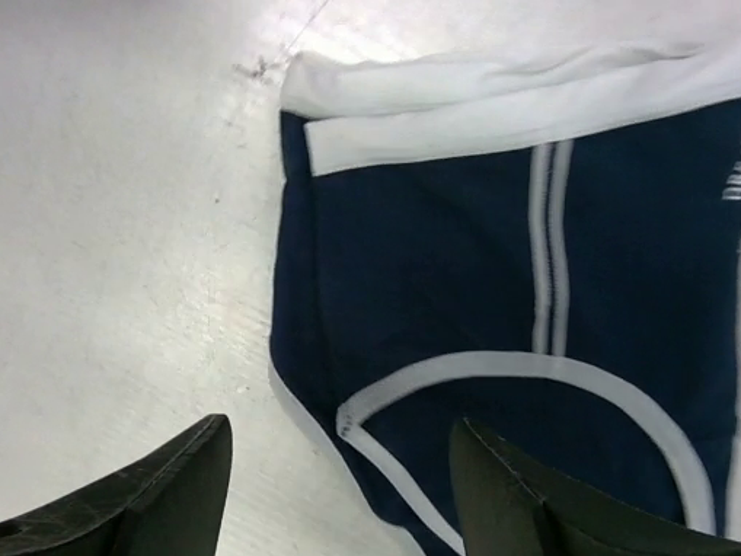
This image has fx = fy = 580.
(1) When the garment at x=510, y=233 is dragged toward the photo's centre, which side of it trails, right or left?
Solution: right
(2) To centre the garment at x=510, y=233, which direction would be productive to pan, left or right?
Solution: right
